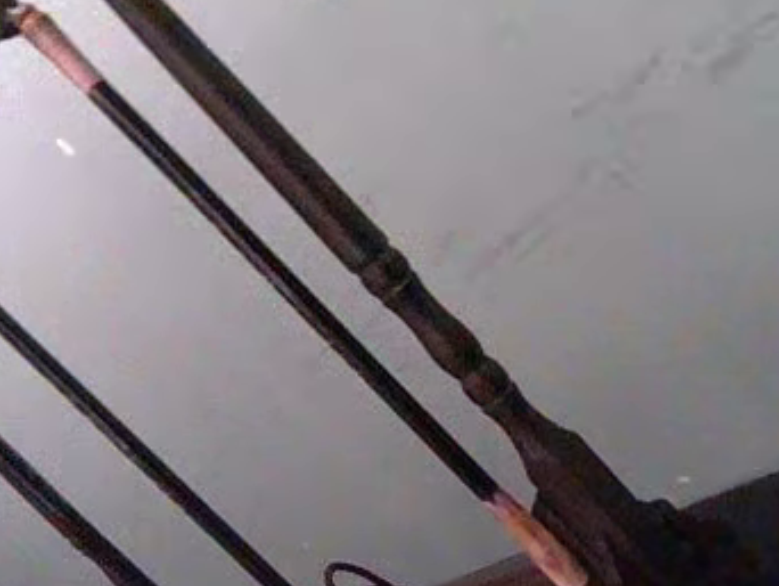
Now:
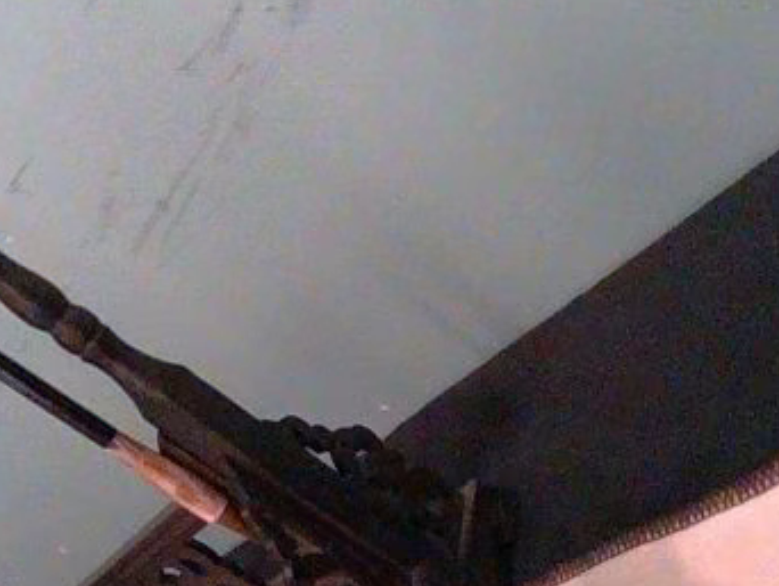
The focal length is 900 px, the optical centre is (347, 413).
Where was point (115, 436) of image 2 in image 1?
[495, 491]
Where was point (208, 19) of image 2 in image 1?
[617, 68]
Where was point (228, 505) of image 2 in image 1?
[589, 580]
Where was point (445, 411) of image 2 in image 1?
[760, 499]
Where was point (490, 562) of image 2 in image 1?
out of view
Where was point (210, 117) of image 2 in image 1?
[589, 164]
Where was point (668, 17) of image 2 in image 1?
out of view
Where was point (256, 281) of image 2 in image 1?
[585, 330]
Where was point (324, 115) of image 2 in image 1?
[715, 179]
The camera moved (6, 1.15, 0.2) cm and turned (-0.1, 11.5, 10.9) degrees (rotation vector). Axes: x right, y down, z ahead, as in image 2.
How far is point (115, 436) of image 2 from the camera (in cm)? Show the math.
Match in image 1: (495, 491)
Lens distortion: small
Corrected for the turn = (495, 491) rotated by (0.1, -11.5, -10.9) degrees = (326, 476)
Disparity in x = 326 - 115 = 211 px
Pixels from centre = 326 - 347 = -21 px
Depth = (focal length * move right - pixels from centre * move ahead) / disparity = (900 * 6 - (-21) * 0.2) / 211 = (5400 - (-4.2)) / 211 = 5404.2 / 211 = 25.6 cm
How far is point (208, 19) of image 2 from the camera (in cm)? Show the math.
Match in image 1: (617, 68)
Lens distortion: small
Corrected for the turn = (617, 68) rotated by (0.1, -11.5, -10.9) degrees = (363, 50)
Disparity in x = 363 - 208 = 155 px
Pixels from centre = 363 - 347 = 16 px
Depth = (focal length * move right - pixels from centre * move ahead) / disparity = (900 * 6 - 16 * 0.2) / 155 = (5400 - 3.2) / 155 = 5396.8 / 155 = 34.8 cm
